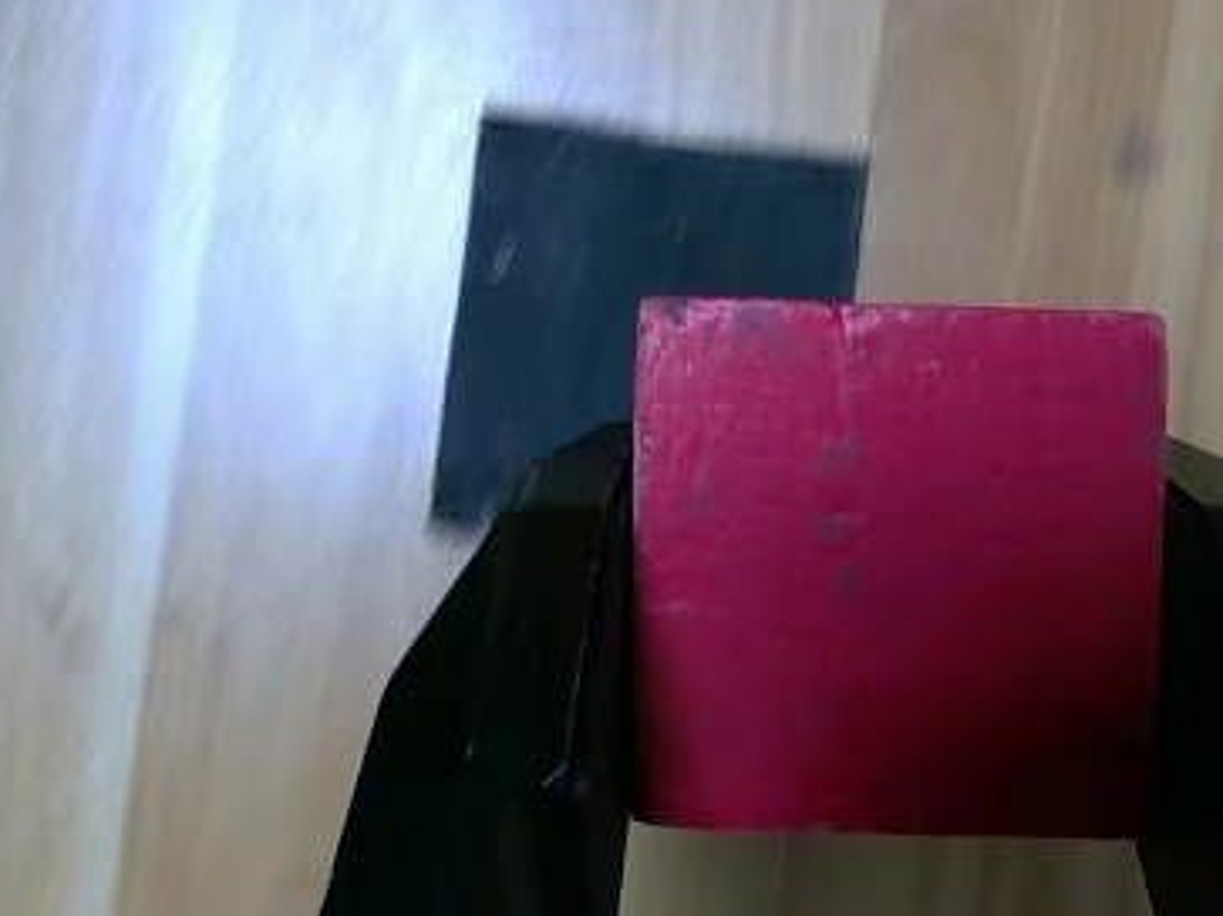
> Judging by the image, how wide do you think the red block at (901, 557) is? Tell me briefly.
Around 38 millimetres, I'd say.
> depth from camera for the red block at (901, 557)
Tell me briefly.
About 95 millimetres from the camera.
